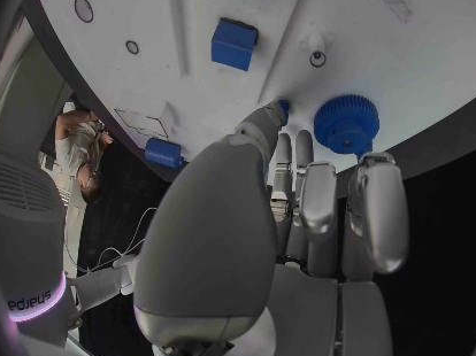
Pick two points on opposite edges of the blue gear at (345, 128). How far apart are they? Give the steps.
Real span ≈ 4.3 cm
Endpoints: (340, 154), (352, 94)
Span in pixels = √((352 - 340)² + (154 - 94)²) = 61 px
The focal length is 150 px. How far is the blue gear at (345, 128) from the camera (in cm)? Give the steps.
Depth = focal length × real span / span in pixels = 150 × 4.3 / 61 = 10.6 cm
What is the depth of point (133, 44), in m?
0.078
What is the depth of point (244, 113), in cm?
14.0
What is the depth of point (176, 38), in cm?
7.8
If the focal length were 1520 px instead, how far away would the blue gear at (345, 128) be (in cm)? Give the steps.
Depth = focal length × real span / span in pixels = 1520 × 4.3 / 61 = 107.1 cm
